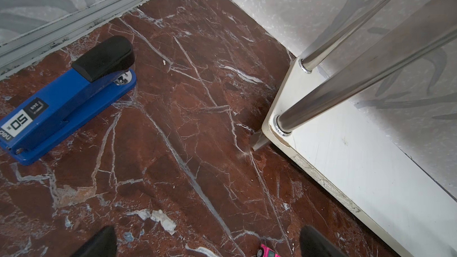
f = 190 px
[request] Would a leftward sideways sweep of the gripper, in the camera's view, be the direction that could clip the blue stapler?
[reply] yes
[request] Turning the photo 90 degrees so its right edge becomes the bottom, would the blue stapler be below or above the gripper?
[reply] above
